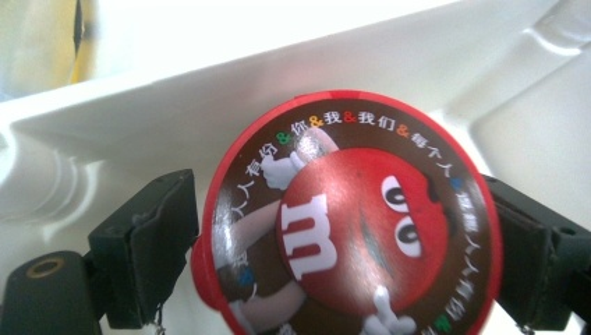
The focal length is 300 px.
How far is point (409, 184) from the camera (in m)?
0.07
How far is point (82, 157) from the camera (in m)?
0.07
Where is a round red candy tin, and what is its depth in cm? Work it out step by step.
Location: (349, 236)
Endpoints: (204, 212), (495, 212)
Size in pixels = 495 - 204 = 291 px
Physical size ≈ 6.0 cm
Distance = focal length × physical size / size in pixels = 300 × 6.0 / 291 = 6.2 cm
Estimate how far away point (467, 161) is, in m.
0.07
